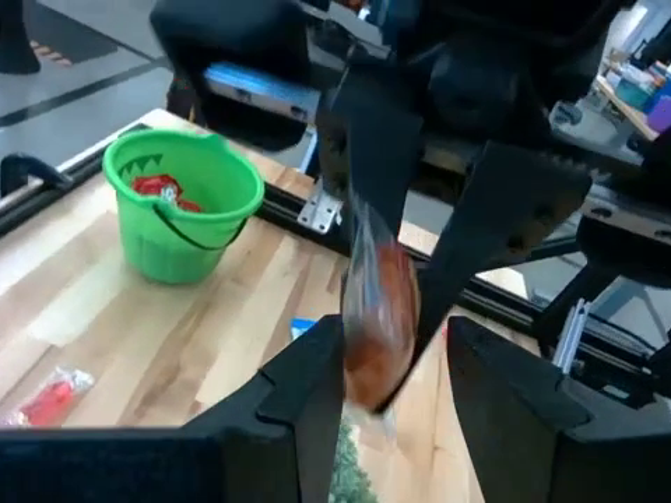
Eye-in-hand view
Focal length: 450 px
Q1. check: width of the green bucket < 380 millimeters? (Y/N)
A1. Y

